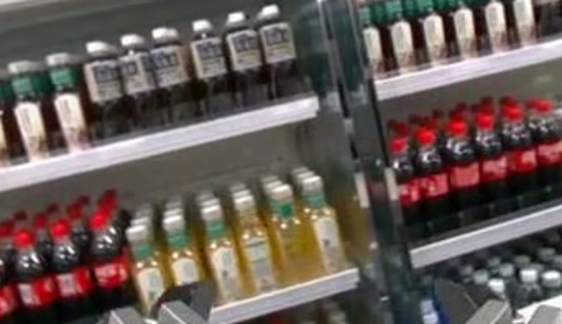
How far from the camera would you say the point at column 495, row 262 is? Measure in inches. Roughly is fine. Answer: 50 inches
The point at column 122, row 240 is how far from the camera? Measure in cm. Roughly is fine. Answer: 106 centimeters
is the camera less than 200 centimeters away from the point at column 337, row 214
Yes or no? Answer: Yes
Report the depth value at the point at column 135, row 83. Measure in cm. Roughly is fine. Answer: 105 centimeters
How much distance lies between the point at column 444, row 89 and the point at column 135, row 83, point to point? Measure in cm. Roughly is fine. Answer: 81 centimeters
